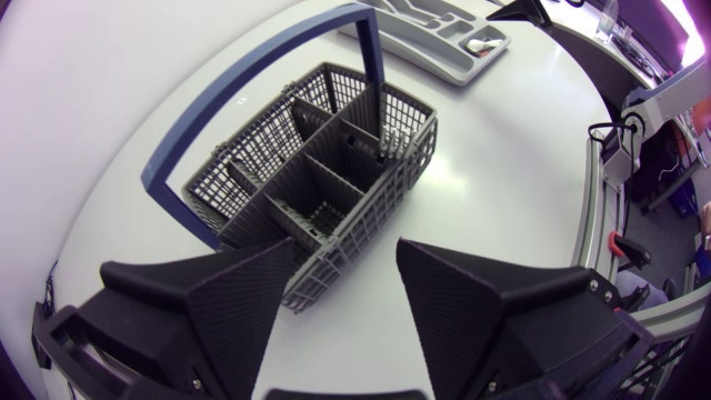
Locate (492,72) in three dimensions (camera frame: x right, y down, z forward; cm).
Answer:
(29.7, -21.8, 41.0)

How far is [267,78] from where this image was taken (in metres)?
0.463

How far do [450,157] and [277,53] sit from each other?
0.275 meters

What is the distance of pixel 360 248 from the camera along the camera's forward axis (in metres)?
0.237

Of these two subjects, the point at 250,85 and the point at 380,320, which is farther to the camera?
the point at 250,85

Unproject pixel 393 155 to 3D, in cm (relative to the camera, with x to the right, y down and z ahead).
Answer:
(3.9, -2.1, 19.7)

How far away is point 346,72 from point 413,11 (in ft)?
1.440

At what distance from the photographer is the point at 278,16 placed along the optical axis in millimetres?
634

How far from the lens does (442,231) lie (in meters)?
0.281

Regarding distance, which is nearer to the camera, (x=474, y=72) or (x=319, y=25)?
(x=319, y=25)

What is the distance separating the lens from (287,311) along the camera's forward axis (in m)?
0.257

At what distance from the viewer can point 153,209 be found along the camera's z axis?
1.138ft

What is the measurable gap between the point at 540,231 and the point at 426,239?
0.168 m

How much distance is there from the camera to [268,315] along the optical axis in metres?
0.079

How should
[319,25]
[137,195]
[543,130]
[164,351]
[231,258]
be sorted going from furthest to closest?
[137,195] > [543,130] > [319,25] > [231,258] > [164,351]

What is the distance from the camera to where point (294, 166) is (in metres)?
0.215

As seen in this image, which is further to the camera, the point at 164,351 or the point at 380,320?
the point at 380,320

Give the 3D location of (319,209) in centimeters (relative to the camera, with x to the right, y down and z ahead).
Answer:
(-3.1, 3.4, 30.1)

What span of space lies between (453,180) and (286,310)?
264 millimetres

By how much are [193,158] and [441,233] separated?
409 millimetres

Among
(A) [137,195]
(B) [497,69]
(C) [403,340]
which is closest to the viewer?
(C) [403,340]

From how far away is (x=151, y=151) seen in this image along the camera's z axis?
0.419m

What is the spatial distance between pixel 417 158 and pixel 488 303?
0.630ft
